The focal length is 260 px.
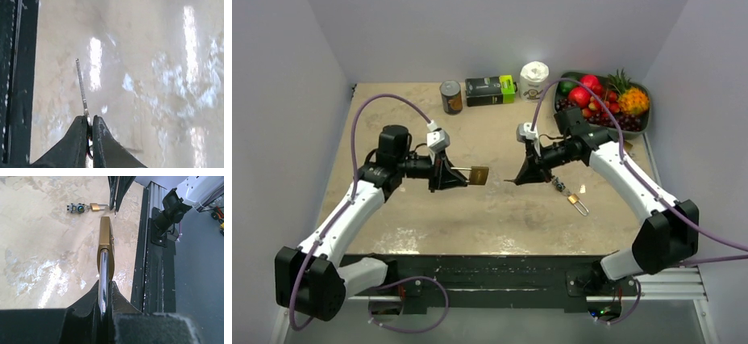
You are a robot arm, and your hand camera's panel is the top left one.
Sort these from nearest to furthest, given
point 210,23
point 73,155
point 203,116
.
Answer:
point 73,155, point 203,116, point 210,23

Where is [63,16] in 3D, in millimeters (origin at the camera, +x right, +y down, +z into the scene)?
(-75, -104, 396)

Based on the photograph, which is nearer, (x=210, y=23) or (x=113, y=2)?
(x=210, y=23)

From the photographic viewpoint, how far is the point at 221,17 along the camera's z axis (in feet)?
1.147

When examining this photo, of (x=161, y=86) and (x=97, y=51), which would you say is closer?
(x=161, y=86)

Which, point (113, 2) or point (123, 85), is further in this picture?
point (113, 2)

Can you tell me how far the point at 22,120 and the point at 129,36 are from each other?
19.7 centimetres

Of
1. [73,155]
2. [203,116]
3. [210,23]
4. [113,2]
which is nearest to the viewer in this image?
[73,155]

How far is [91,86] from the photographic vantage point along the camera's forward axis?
1.183 ft

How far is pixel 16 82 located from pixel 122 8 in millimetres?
193

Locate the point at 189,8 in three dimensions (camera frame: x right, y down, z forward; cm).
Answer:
(10.4, -10.3, 36.1)

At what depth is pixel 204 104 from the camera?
1.075 ft

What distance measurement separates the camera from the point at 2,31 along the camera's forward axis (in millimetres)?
407

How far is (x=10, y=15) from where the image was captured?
412 millimetres

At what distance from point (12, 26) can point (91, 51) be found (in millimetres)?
141

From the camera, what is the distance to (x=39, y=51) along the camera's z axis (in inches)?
15.34

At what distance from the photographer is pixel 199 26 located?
0.352 meters

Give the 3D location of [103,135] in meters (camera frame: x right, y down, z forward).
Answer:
(-0.004, 0.022, 0.110)

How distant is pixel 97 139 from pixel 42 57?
0.305 m

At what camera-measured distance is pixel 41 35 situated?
39.6cm

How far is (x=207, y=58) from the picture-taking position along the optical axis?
340 millimetres

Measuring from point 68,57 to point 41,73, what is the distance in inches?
1.87

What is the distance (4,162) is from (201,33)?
1.065ft
